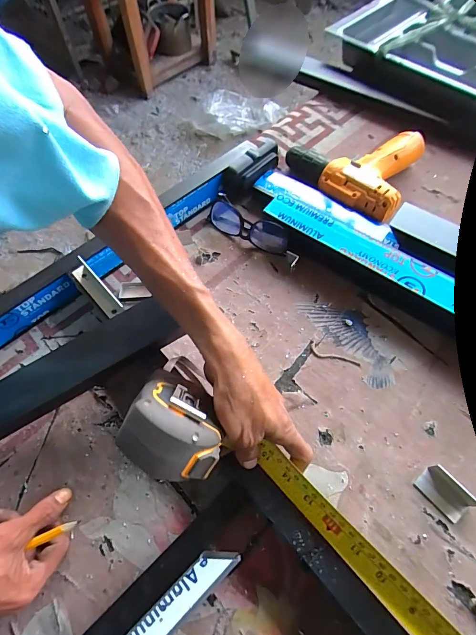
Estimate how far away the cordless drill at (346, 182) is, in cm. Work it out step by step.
Edge pixels: (286, 165), (424, 146)
Physical size ≈ 21.7 cm
Apparent size = √((424 - 286)² + (165 - 146)²) = 139 px
Focal length ≈ 340 px
Distance from the camera = focal length · physical size / apparent size = 340 · 21.7 / 139 = 53.1 cm
